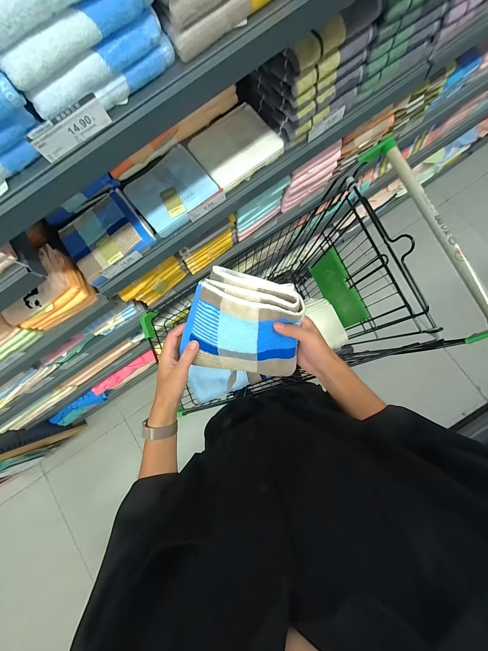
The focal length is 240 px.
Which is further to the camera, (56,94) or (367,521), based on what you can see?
(56,94)

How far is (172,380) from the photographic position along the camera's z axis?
385 mm

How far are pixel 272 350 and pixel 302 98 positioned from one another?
51.3 centimetres

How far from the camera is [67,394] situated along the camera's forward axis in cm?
119.8

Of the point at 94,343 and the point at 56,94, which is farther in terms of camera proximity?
the point at 94,343

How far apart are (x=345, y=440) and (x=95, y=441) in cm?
195.9

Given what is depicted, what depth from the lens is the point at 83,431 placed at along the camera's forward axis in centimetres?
166.7

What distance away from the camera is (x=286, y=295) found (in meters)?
0.327

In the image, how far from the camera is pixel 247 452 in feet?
1.137

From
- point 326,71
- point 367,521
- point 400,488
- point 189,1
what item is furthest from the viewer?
point 326,71

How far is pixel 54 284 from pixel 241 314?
1.659 ft

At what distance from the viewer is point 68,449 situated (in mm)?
1641

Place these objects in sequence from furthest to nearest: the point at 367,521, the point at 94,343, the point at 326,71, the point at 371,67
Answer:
1. the point at 94,343
2. the point at 371,67
3. the point at 326,71
4. the point at 367,521

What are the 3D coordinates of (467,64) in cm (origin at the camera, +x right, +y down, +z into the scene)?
(71.8, -83.9, 78.0)

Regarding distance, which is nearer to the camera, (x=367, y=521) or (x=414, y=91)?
(x=367, y=521)

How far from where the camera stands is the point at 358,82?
53.5 cm

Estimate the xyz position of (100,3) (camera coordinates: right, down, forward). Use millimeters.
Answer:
(-150, -337, 254)

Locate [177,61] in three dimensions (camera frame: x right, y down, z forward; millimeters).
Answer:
(-91, -361, 332)

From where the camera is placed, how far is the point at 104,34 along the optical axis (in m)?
0.274

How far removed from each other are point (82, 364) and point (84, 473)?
4.133 ft

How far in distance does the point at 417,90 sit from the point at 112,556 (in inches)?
48.34

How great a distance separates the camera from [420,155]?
3.895 ft

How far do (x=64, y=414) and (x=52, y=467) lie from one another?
56.2cm
